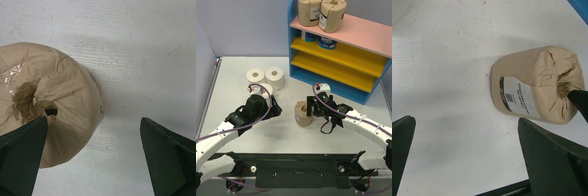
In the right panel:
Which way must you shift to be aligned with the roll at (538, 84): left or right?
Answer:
right
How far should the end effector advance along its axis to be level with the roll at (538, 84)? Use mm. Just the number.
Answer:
74
